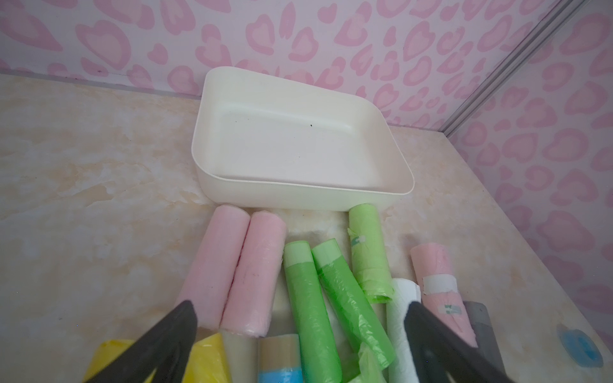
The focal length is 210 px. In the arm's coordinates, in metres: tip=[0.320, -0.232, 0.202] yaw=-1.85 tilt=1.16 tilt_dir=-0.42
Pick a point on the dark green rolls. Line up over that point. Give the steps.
Dark green rolls: pixel (314, 298)
Where the gripper would land: (247, 348)
Gap right in the picture ~ 0.067 m
Gap up in the picture ~ 0.043 m
Picture right, in the arm's axes = (cos(yaw), sin(yaw)) = (cos(-1.85), sin(-1.85)) = (-0.276, -0.961)
Picture up, in the arm's axes = (-sin(yaw), cos(yaw)) = (0.961, -0.276)
Move = gap right * picture right + gap up * picture up = 0.067 * (-0.276, -0.961) + 0.043 * (0.961, -0.276) = (0.023, -0.076) m
Goal = tip + move = (0.320, -0.232) + (0.023, -0.076) = (0.343, -0.308) m
Length of the move = sqrt(0.023**2 + (-0.076)**2) = 0.079 m
Lined up before the move (within 0.02 m)? 0.079 >= 0.02, so no
